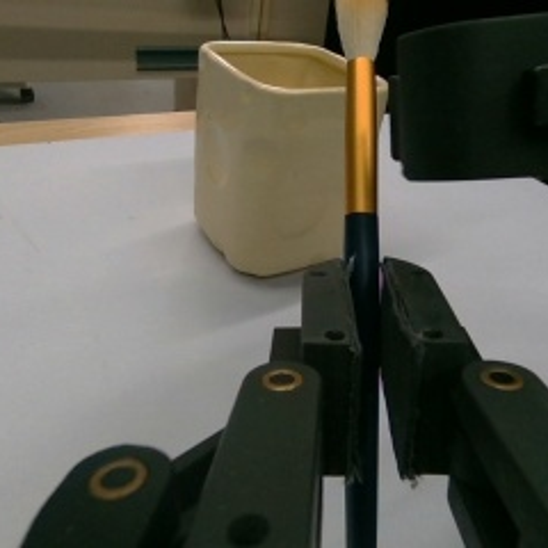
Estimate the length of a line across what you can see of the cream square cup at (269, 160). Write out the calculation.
Real size ≈ 13.2 cm
Edges: (268, 275), (271, 42)
Size in pixels = √((271 − 268)² + (275 − 42)²) = 233 px
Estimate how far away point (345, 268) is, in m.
0.091
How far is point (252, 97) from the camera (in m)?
0.220
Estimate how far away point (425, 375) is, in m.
0.074
